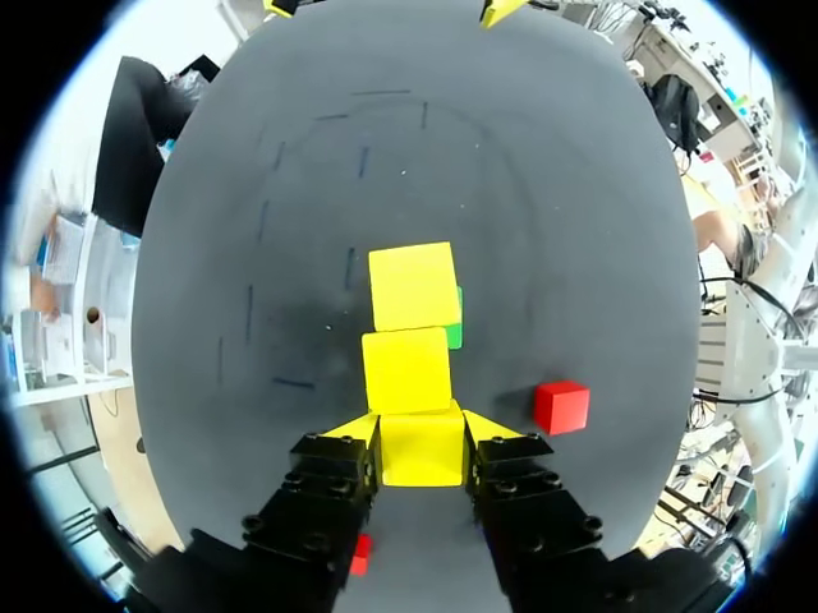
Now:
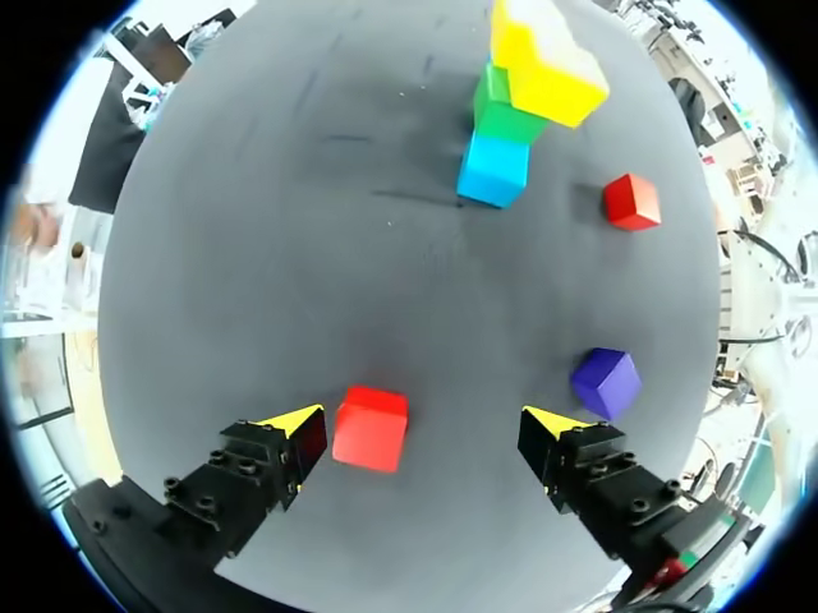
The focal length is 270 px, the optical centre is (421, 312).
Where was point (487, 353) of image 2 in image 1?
[416, 520]
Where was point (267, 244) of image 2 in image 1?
[266, 457]
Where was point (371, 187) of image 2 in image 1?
[322, 429]
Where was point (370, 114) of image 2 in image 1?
[305, 356]
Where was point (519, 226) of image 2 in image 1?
hidden
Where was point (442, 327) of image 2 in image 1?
[385, 510]
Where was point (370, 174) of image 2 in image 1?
[318, 419]
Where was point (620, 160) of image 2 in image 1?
[568, 334]
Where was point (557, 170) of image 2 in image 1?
[480, 388]
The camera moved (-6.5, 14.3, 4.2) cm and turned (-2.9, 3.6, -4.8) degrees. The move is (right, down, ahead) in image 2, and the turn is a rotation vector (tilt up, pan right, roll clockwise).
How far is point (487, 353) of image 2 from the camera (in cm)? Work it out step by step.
In image 1: (416, 520)
Lens distortion: too large to triangulate
Depth ≈ 14.2 cm
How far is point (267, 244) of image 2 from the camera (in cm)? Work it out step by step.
In image 1: (266, 457)
Lens distortion: too large to triangulate
Depth ≈ 13.3 cm
